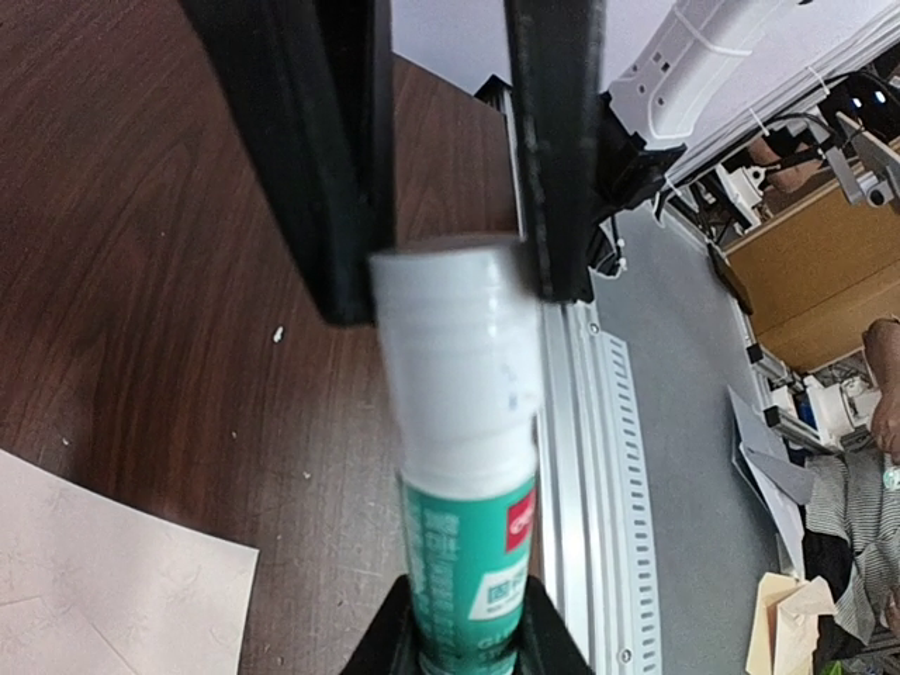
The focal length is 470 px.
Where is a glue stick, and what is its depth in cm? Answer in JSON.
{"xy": [457, 305], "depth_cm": 4.5}
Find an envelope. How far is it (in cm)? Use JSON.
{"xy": [792, 605], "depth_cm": 41.5}
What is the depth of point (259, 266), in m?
0.251
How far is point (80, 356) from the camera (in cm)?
17.2
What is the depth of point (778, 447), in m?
0.601
